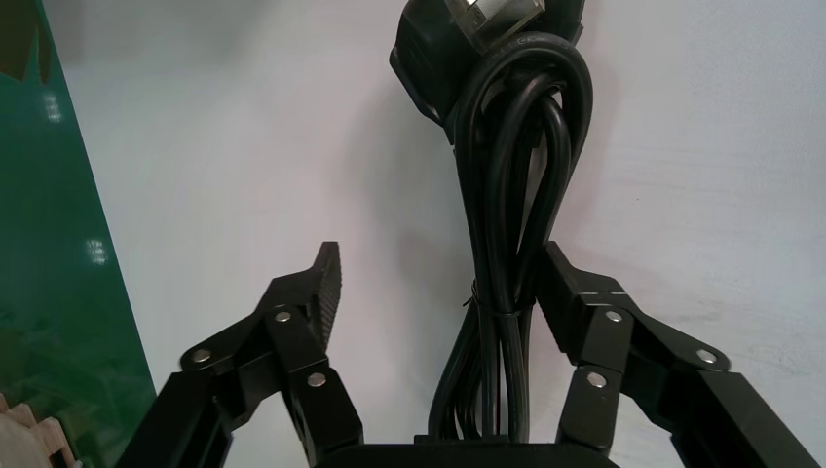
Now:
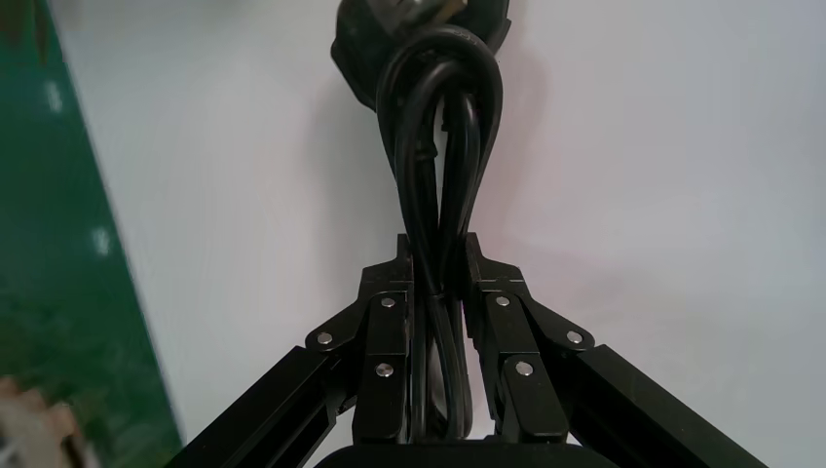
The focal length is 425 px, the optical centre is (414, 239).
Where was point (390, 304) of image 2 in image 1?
on the gripper
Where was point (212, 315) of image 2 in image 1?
hidden
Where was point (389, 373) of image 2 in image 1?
on the gripper
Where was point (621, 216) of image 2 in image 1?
hidden
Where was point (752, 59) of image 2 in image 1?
[667, 200]
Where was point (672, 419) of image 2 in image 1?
on the gripper
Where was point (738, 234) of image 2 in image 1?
hidden
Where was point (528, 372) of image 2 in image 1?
on the gripper
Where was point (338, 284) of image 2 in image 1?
hidden
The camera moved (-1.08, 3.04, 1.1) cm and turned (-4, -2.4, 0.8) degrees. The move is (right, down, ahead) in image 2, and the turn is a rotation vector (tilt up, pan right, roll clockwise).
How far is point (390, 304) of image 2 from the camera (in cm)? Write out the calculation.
Same point in image 1: it moves with the camera, so can't triangulate
Depth ≈ 11.7 cm
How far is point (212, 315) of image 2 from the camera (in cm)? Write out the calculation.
Same point in image 1: hidden, so can't triangulate
Depth ≈ 29.7 cm
